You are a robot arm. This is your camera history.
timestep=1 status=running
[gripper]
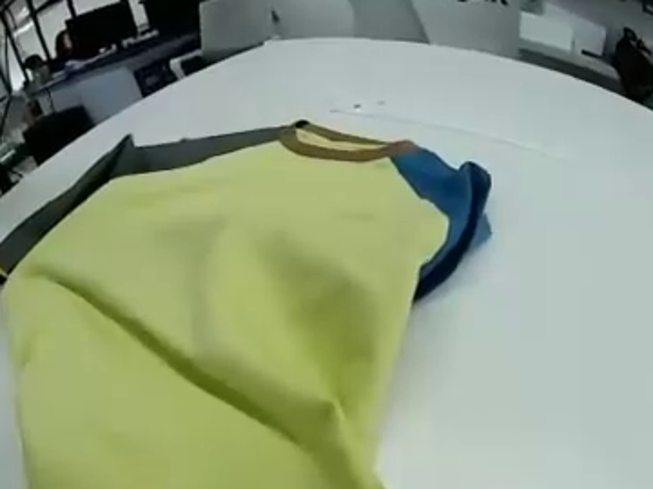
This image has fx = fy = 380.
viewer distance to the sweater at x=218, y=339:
17.5 cm
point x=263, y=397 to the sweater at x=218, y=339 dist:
3.9 cm
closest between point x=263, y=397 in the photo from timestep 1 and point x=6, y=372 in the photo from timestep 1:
Point x=263, y=397 in the photo from timestep 1
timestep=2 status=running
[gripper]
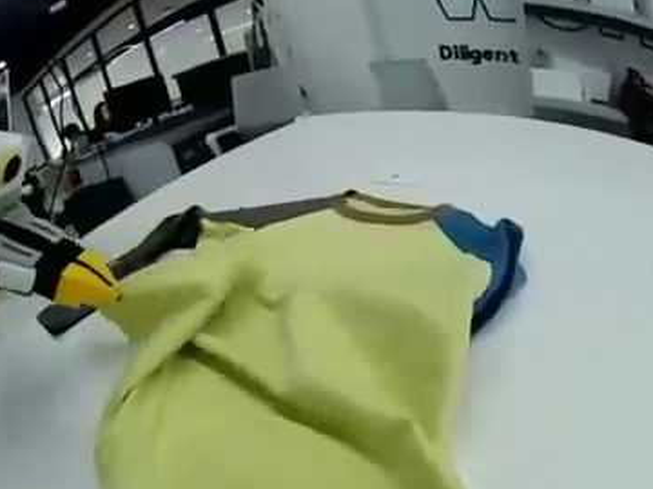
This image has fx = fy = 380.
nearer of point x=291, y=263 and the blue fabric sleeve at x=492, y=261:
The blue fabric sleeve at x=492, y=261
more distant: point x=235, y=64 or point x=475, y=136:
Point x=235, y=64
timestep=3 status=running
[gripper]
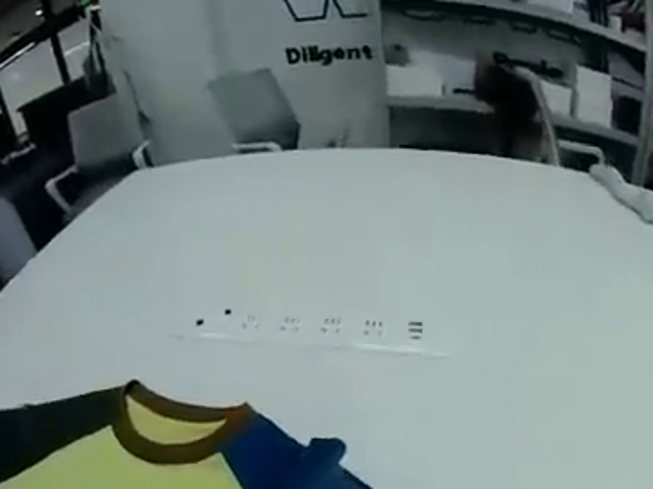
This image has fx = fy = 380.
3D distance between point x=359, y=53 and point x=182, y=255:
213.5 cm
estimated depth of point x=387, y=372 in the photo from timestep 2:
19.4 cm
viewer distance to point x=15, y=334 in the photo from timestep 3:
41.0 cm
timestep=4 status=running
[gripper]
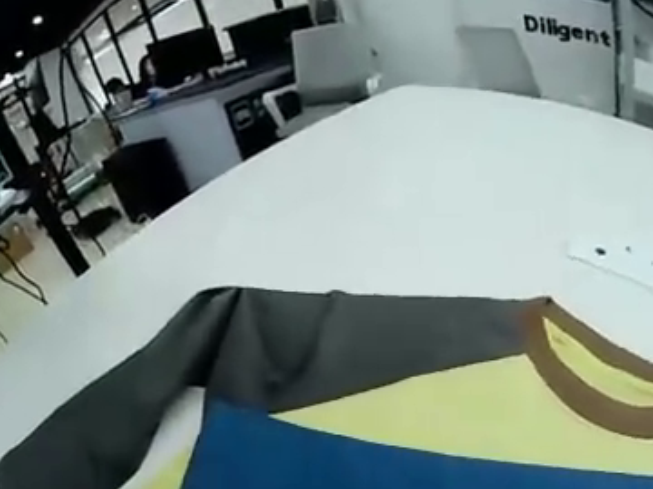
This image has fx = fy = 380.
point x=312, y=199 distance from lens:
41.2 cm
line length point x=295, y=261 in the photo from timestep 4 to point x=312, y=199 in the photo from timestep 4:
11.4 cm
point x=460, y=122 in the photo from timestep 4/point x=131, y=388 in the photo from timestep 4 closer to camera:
Point x=131, y=388 in the photo from timestep 4
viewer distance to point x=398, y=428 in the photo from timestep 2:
16.1 cm
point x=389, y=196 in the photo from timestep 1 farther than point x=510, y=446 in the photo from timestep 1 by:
14.7 cm
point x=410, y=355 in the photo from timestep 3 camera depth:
33.8 cm
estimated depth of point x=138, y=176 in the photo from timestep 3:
92.3 cm
